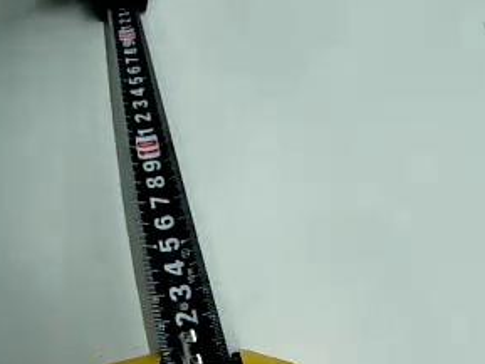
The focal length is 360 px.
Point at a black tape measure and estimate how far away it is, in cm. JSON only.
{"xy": [180, 302], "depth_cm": 12.5}
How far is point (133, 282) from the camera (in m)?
0.14
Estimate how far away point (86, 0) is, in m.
0.27
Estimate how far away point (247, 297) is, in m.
0.14
